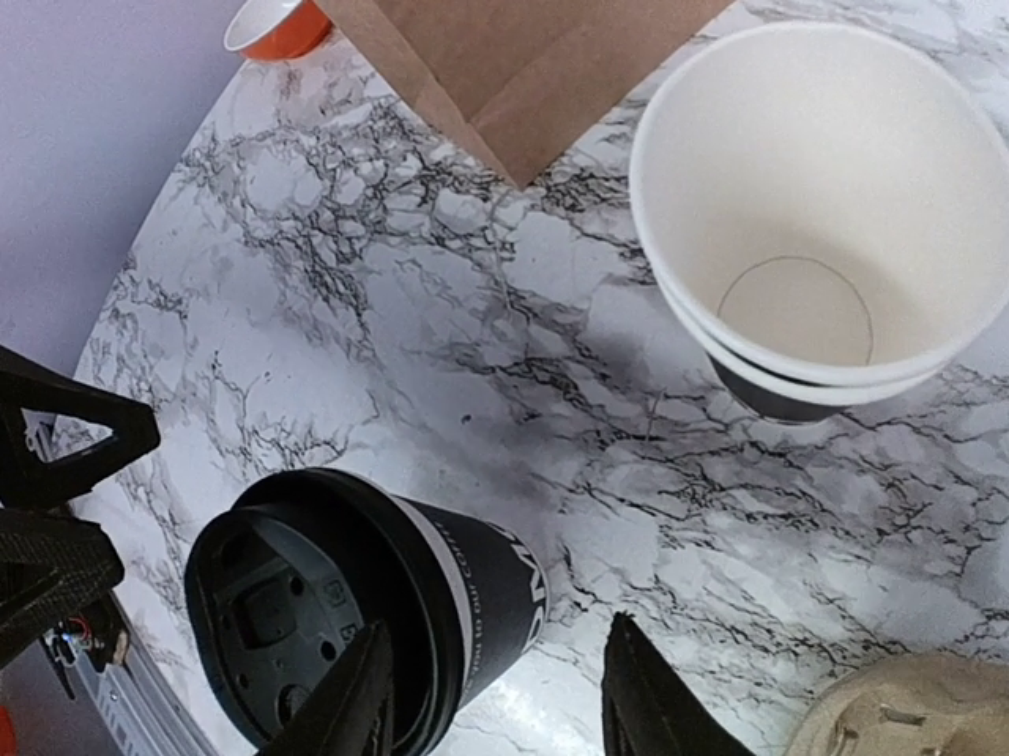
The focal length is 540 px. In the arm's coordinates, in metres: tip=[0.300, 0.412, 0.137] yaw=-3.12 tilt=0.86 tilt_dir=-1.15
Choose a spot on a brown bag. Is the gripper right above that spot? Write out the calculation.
Brown bag: pixel (513, 77)
Going straight down, the gripper lands at: (624, 590)
Error right in the image ≈ -0.014 m
Error up in the image ≈ 0.211 m
Image right, in the arm's axes = (cos(yaw), sin(yaw)) = (cos(-3.12), sin(-3.12)) = (-1.000, -0.022)
Image up, in the arm's axes = (-sin(yaw), cos(yaw)) = (0.022, -1.000)
Move = error right × image right + error up × image up = -0.014 × (-1.000, -0.022) + 0.211 × (0.022, -1.000) = (0.019, -0.211) m
Goal = tip + move = (0.300, 0.412) + (0.019, -0.211) = (0.319, 0.201) m
Length of the move = √(0.019² + (-0.211)²) = 0.212 m
Lined up (within 0.02 m)? 0.212 ≥ 0.02, so no
